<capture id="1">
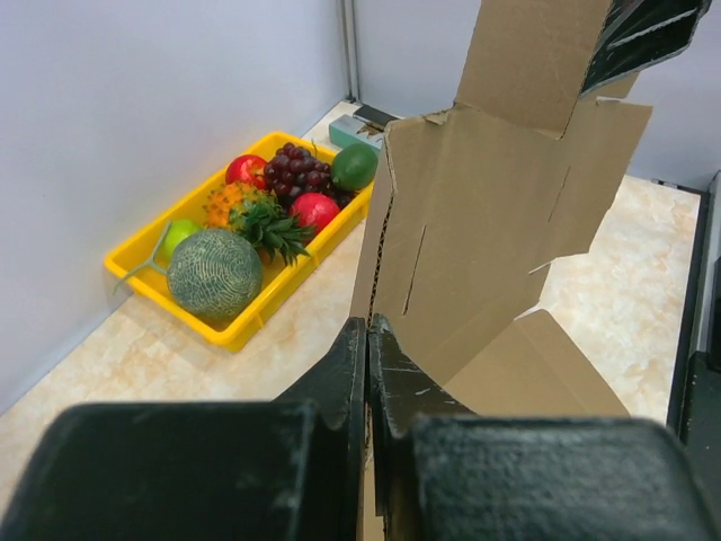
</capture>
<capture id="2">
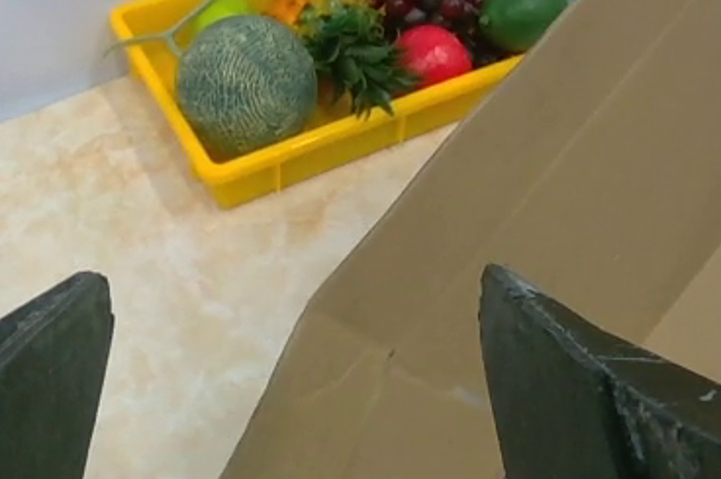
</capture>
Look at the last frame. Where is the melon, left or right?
left

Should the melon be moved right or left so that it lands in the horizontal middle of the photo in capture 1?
right

